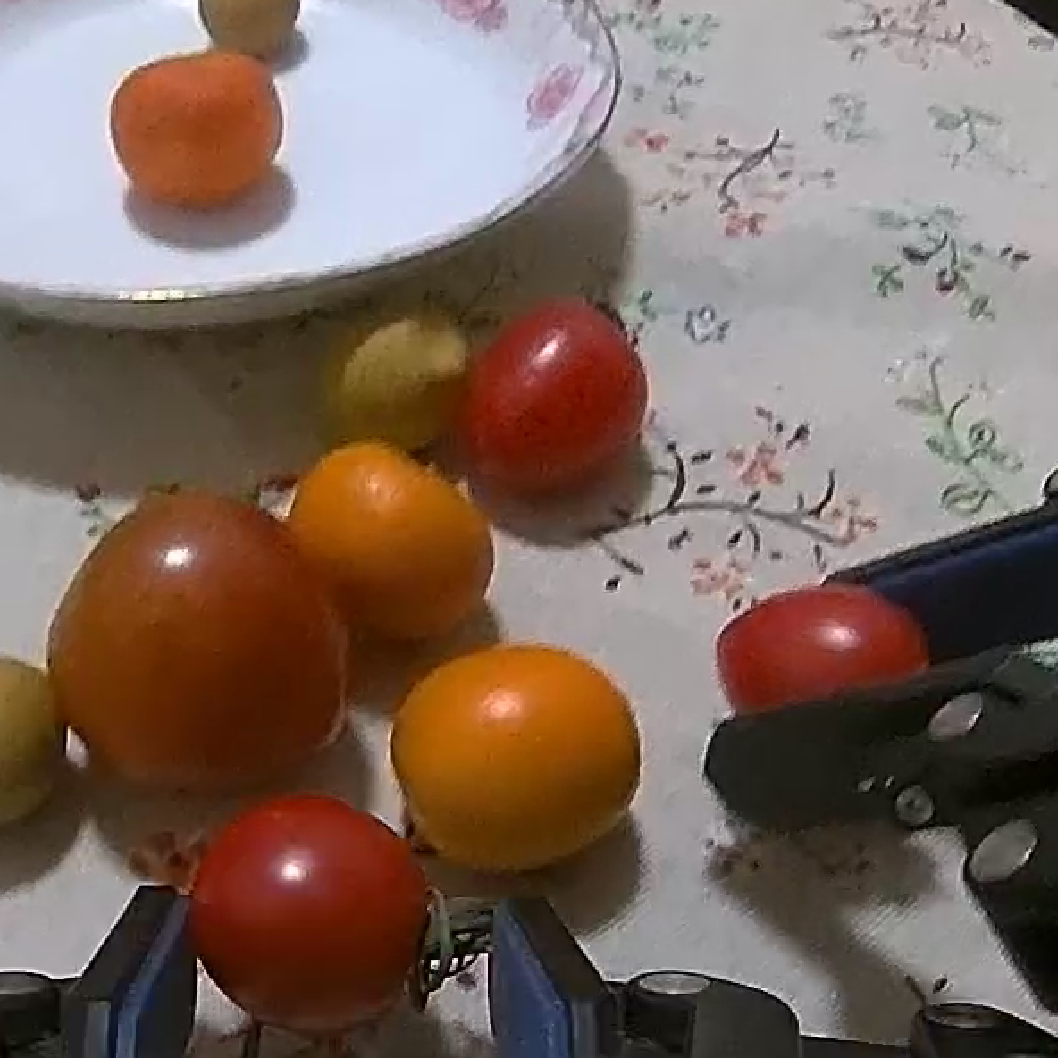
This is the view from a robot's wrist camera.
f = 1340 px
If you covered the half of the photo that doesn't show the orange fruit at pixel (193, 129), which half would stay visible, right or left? Left.
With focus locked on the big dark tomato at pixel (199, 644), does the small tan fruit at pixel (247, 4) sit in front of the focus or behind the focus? Behind the focus.
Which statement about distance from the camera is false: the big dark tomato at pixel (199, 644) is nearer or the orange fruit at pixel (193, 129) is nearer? The orange fruit is nearer.
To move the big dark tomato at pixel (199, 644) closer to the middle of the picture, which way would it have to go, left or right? Right.
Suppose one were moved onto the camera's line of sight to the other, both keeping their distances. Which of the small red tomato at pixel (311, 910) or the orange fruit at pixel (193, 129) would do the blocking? The small red tomato.
